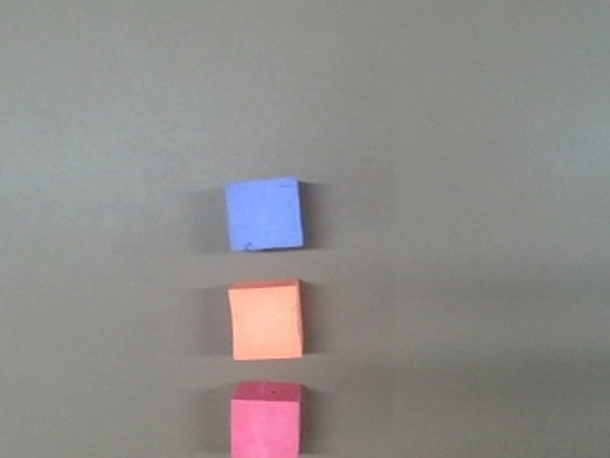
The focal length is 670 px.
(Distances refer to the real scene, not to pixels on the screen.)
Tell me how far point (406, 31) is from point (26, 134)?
0.37 meters

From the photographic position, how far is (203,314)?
24.73 inches

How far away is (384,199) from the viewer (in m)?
0.62

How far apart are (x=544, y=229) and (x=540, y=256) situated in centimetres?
2.5

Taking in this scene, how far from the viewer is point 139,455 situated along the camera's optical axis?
0.63m

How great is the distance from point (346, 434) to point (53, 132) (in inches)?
15.81

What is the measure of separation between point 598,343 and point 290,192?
319 millimetres

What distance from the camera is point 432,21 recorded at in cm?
61.7

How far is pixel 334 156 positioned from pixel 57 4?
29.7 centimetres

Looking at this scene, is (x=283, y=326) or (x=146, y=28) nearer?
(x=283, y=326)

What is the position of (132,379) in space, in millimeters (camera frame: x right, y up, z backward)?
(-168, -147, -631)

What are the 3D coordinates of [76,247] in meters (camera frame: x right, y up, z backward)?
(-0.221, -0.018, -0.628)

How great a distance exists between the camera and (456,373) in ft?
2.05

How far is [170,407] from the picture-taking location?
0.63 meters

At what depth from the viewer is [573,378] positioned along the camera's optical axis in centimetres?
62.3

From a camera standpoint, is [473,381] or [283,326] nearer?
[283,326]

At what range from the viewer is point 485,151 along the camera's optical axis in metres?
0.62

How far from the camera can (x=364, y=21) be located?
618 mm

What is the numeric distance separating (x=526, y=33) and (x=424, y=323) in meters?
0.28

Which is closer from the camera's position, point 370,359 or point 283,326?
point 283,326

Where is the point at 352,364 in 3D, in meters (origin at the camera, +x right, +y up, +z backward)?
(0.044, -0.129, -0.627)
